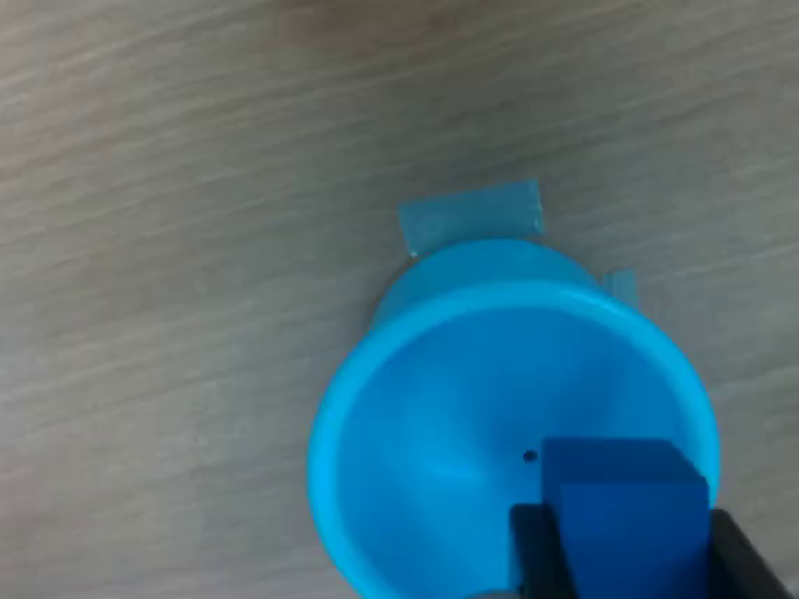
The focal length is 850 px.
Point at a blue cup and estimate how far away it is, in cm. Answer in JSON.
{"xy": [496, 350], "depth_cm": 27.3}
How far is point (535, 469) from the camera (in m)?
0.281
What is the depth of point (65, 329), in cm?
27.4
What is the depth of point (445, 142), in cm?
25.8
